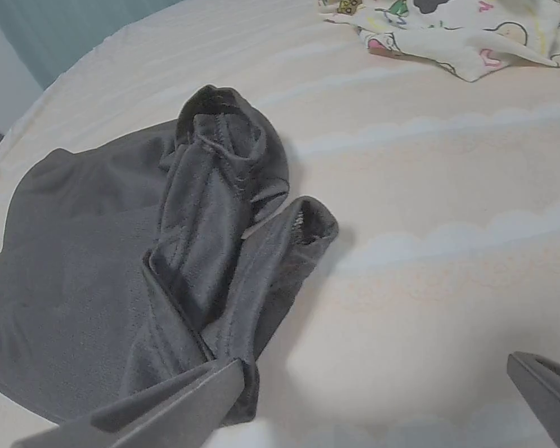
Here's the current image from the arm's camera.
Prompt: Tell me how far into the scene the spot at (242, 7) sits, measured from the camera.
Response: 52.8 centimeters

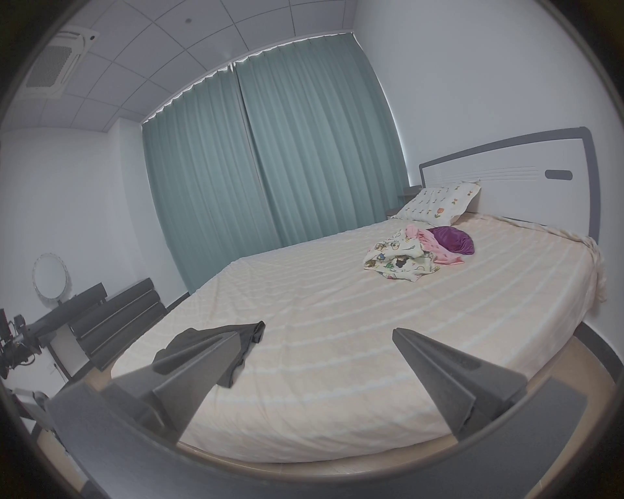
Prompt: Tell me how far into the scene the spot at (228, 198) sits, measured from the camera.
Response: 185.4 centimeters

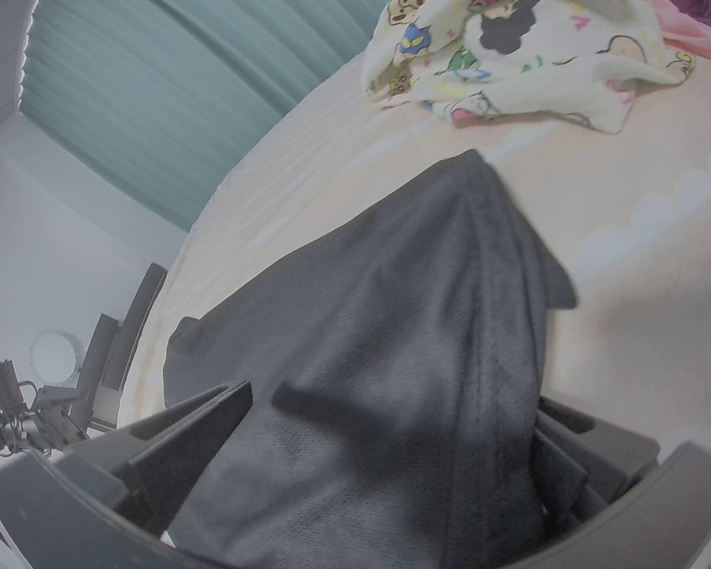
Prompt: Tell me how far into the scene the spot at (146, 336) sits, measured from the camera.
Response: 60.6 centimeters

